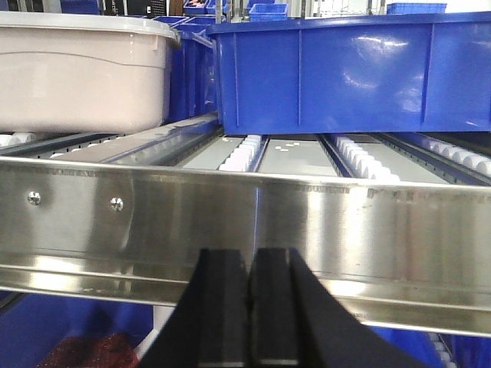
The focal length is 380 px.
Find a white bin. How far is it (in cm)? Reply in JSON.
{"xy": [76, 73], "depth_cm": 49.5}
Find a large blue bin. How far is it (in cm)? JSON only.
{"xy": [353, 70], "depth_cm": 56.6}
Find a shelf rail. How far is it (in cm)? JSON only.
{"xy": [321, 222], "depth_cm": 22.9}
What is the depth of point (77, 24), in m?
0.466
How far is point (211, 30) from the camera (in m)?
0.558
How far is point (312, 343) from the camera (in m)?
0.070
